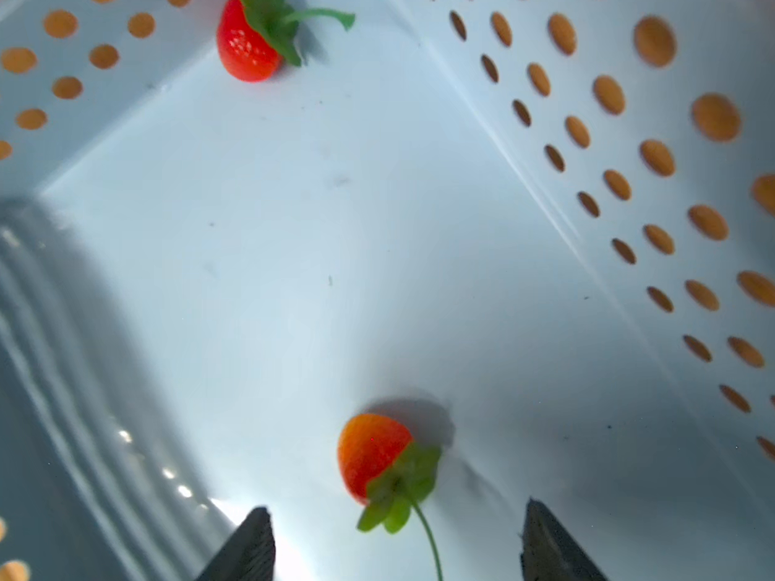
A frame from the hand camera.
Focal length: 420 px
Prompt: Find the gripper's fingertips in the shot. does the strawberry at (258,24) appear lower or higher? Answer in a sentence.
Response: In the shot, the strawberry at (258,24) appears higher than the gripper's fingertips.

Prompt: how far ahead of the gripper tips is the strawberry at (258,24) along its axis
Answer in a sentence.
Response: For the fingertips to be even with the strawberry at (258,24), the arm must advance 9.3 centimeters.

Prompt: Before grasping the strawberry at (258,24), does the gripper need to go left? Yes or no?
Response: Yes.

